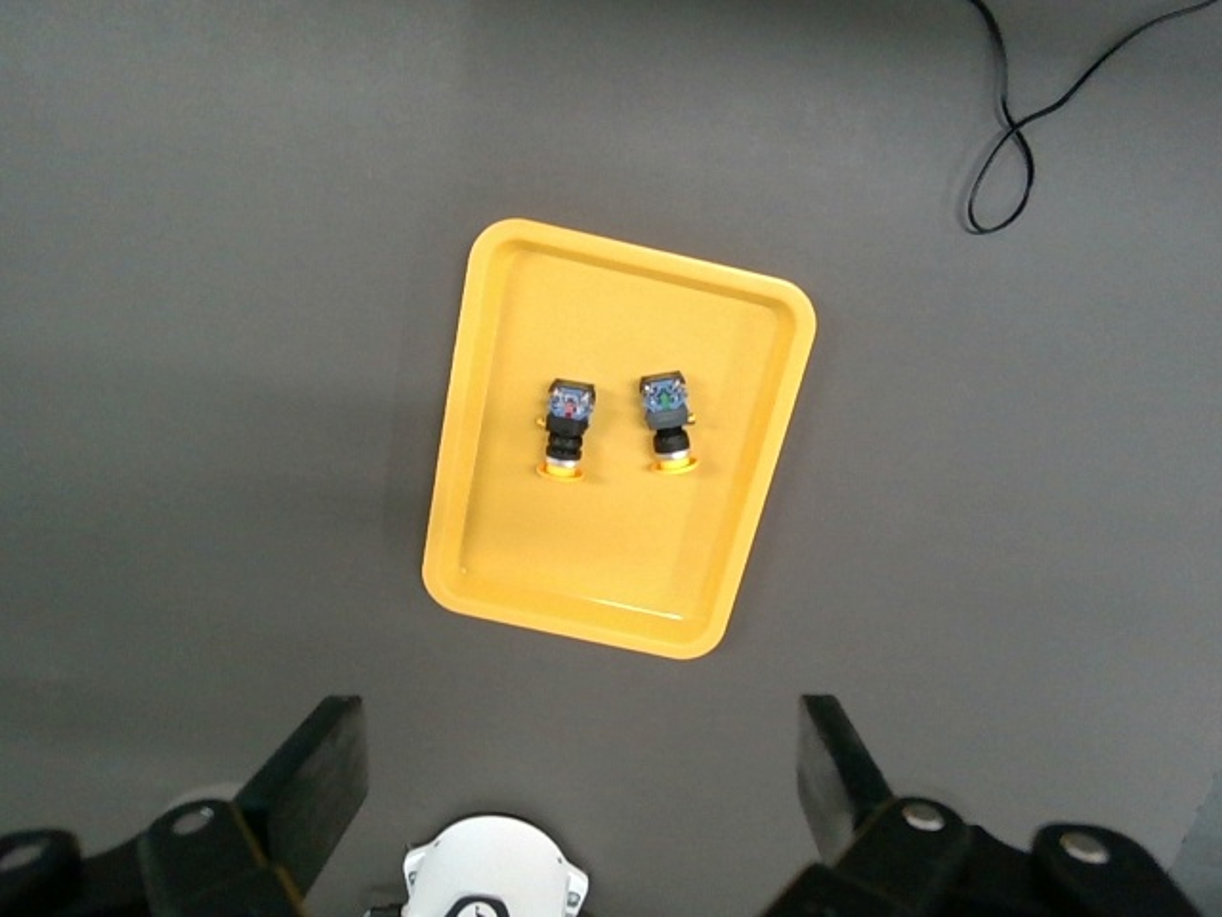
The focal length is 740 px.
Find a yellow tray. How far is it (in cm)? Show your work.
Location: (625, 558)
Edges: (563, 634), (652, 251)
Apparent size = sqrt((652 - 563)**2 + (634 - 251)**2) = 393 px
Real size ~ 33.2 cm
Depth = focal length * real size / apparent size = 740 * 33.2 / 393 = 62.5 cm
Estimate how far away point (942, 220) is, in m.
0.554
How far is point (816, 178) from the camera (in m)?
0.549
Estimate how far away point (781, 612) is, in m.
0.663
